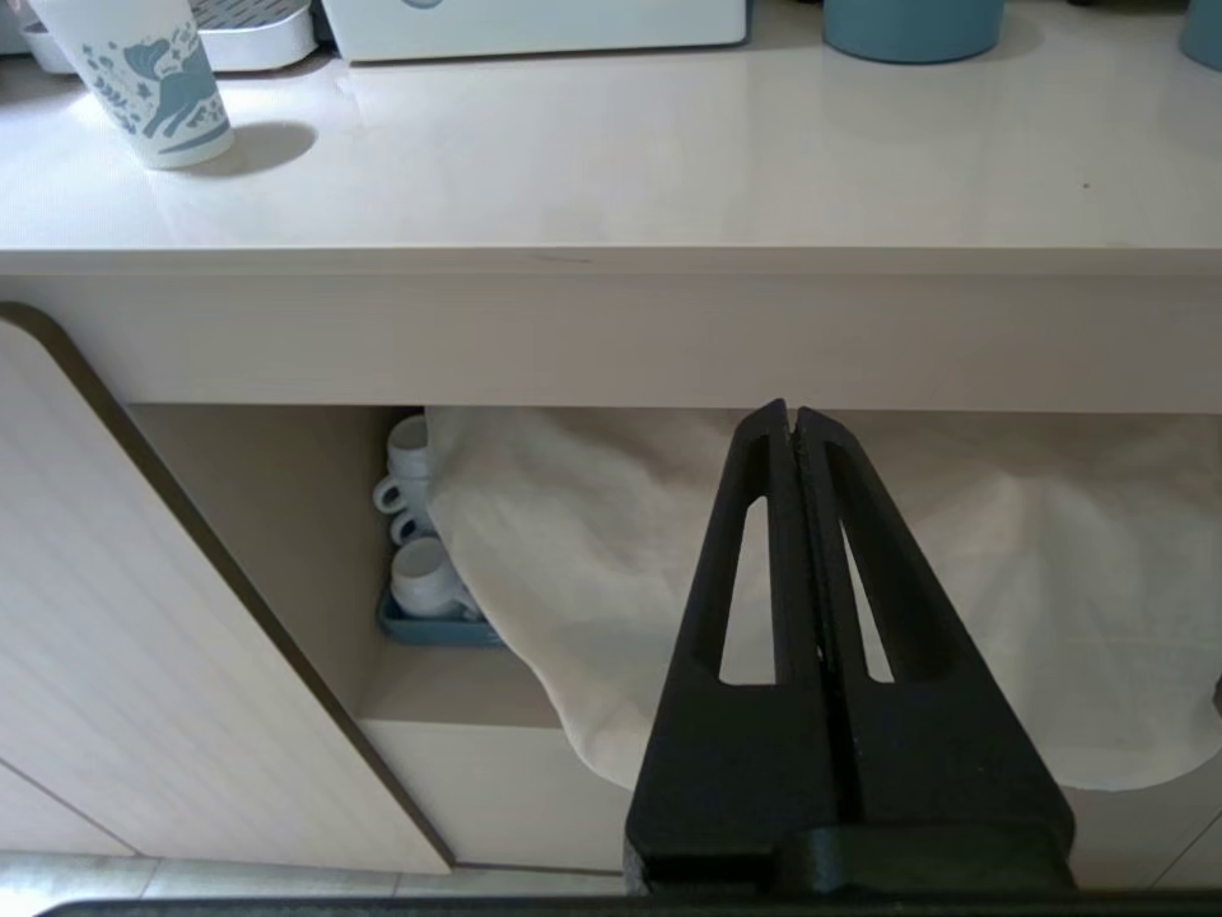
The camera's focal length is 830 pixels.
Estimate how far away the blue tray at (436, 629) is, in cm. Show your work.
Physical size ≈ 11.1 cm
Endpoints: (377, 609), (485, 646)
Size in the image = √((485 − 377)² + (646 − 609)²) = 114 px
Depth = focal length × physical size ÷ size in the image = 830 × 11.1 ÷ 114 = 80.8 cm
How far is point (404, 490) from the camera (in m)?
0.787
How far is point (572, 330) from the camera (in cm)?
42.3
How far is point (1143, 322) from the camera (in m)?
0.397
